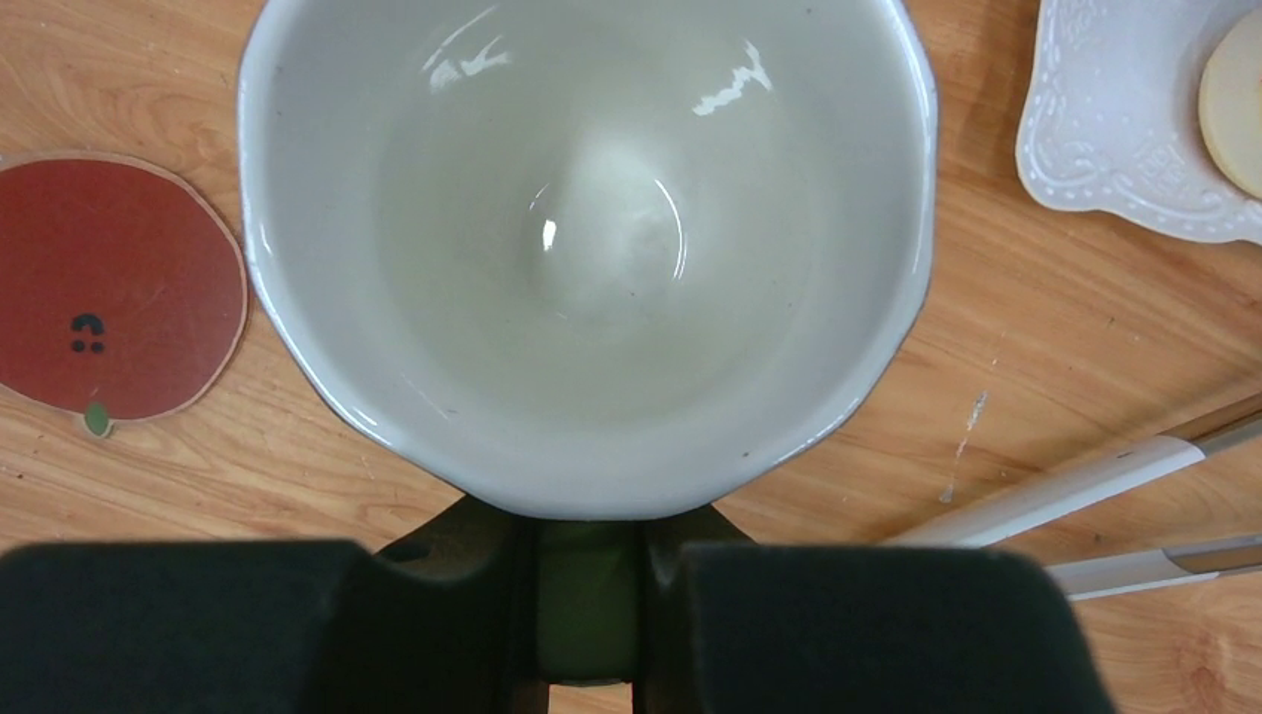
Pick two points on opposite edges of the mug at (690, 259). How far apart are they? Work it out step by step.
Actual span ≈ 8.0 cm
Edges: (247, 259), (932, 259)
Span in pixels = 932 - 247 = 685 px
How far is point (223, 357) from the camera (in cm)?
19.7
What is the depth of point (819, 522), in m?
0.225
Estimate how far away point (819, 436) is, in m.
0.078
